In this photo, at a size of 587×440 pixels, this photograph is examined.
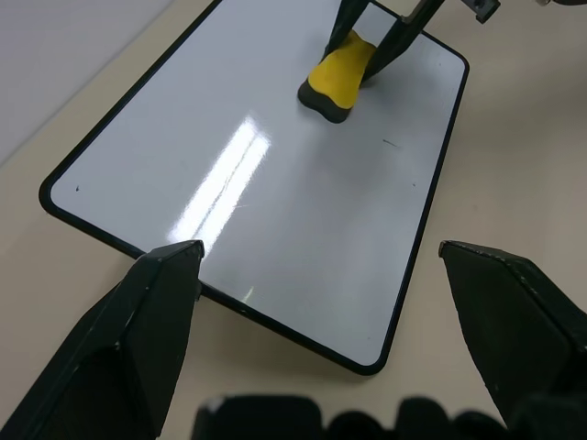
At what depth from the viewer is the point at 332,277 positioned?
0.19m

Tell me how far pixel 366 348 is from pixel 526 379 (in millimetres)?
117

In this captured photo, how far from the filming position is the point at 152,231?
167mm

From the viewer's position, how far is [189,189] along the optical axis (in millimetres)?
181

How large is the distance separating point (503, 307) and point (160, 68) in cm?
20.4

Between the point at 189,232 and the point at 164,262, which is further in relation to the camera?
the point at 189,232

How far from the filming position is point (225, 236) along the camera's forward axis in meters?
0.18

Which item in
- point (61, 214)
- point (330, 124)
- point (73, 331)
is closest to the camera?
point (73, 331)

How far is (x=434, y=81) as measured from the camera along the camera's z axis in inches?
10.52

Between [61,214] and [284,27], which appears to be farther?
[284,27]

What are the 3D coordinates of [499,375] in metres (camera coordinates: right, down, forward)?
(0.044, 0.033, 0.076)

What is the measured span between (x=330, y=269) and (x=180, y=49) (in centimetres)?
15.5

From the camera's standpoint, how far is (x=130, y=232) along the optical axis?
16.4 centimetres

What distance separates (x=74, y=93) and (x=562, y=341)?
330 mm

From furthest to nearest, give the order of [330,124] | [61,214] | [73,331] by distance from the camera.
[330,124] → [61,214] → [73,331]

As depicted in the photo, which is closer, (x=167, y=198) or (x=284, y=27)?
(x=167, y=198)

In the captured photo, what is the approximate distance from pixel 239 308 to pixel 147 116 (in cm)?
11.0

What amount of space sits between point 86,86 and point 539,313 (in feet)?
1.05

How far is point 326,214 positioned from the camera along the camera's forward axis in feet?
0.67

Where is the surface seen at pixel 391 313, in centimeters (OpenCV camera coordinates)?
(5.1, 4.8, 18.9)

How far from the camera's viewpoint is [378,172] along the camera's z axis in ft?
0.73

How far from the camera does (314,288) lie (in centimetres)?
18.5

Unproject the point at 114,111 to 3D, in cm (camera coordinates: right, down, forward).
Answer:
(-9.2, -5.7, 18.4)
